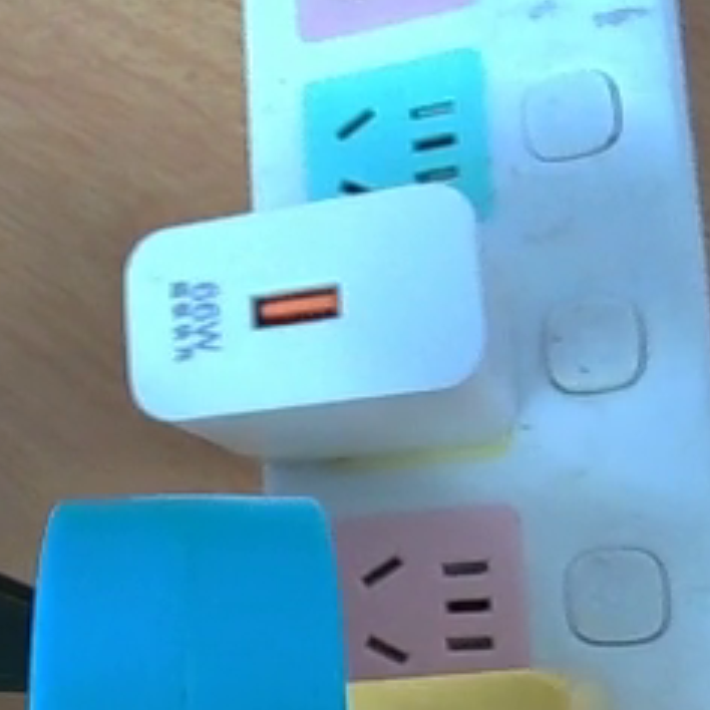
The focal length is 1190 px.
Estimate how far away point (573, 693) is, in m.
0.138
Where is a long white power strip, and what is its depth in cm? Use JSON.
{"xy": [464, 13], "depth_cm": 21.2}
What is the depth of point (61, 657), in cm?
6.3
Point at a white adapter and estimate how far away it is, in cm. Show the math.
Position in the image: (296, 335)
Edge pixels: (126, 354), (485, 309)
Span in the image = sqrt((485 - 126)**2 + (354 - 309)**2) = 362 px
Real span ~ 5.0 cm
Depth = focal length * real span / span in the image = 1190 * 5.0 / 362 = 16.4 cm
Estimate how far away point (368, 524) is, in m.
0.206
